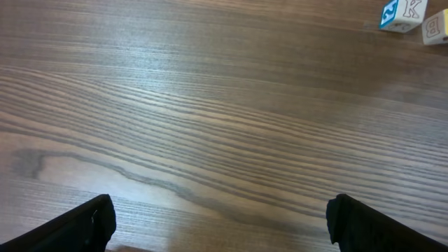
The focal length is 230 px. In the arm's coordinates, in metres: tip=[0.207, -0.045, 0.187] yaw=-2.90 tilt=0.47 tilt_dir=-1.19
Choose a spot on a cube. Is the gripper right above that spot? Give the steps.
Cube: at (403, 11)
Going straight down, the gripper lands at: (234, 154)
Gap right in the image: about 0.187 m
Gap up in the image: about 0.165 m
Image right, in the arm's axes = (cos(yaw), sin(yaw)) = (cos(-2.90), sin(-2.90)) = (-0.971, -0.239)
Image up, in the arm's axes = (-sin(yaw), cos(yaw)) = (0.239, -0.971)
Move = gap right * image right + gap up * image up = 0.187 * (-0.971, -0.239) + 0.165 * (0.239, -0.971) = (-0.142, -0.205) m
Goal = tip + move = (0.207, -0.045) + (-0.142, -0.205) = (0.065, -0.250) m
Distance to move = sqrt((-0.142)^2 + (-0.205)^2) = 0.249 m
Lined up (within 0.02 m)? 0.249 >= 0.02, so no
